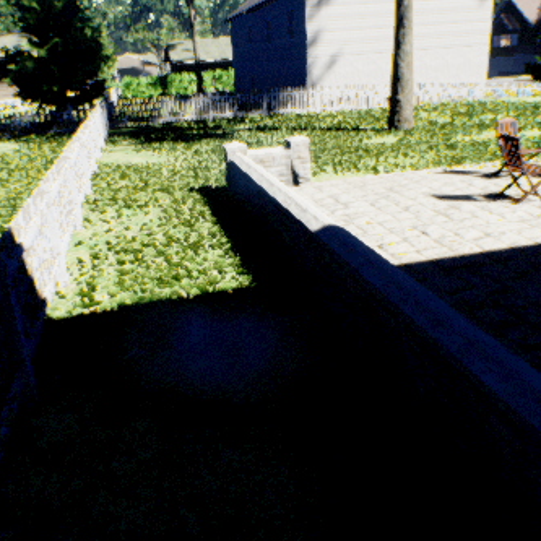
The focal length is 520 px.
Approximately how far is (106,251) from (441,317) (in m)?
5.79

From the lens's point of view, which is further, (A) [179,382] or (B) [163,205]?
(B) [163,205]

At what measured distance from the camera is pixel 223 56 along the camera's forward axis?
173ft

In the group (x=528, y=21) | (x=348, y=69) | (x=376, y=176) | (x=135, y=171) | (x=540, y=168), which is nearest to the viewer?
(x=540, y=168)

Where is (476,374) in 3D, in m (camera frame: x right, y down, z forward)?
(1.20, 0.60, 3.17)

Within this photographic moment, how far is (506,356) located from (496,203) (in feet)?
21.8

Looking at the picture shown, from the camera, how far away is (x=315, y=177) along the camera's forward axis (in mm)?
12062

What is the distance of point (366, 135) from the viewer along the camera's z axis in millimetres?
17284

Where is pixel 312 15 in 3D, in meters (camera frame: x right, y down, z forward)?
(2.02, -12.62, 25.18)

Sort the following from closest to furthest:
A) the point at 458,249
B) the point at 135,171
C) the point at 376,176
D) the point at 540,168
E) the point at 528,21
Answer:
the point at 458,249 < the point at 540,168 < the point at 376,176 < the point at 135,171 < the point at 528,21

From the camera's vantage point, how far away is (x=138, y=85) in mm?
47596

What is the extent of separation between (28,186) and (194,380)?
10396mm

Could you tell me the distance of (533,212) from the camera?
8593 millimetres

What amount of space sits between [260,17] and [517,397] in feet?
114

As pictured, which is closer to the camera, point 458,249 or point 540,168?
point 458,249

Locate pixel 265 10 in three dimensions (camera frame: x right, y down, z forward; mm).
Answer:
(-377, -16317, 31778)

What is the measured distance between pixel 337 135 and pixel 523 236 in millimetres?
10958

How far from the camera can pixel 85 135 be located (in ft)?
40.2

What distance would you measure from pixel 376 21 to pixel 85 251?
918 inches

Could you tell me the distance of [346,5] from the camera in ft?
83.4

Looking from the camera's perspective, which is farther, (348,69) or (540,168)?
(348,69)

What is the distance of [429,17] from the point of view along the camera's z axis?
1051 inches

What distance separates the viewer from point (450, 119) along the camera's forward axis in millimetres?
19906
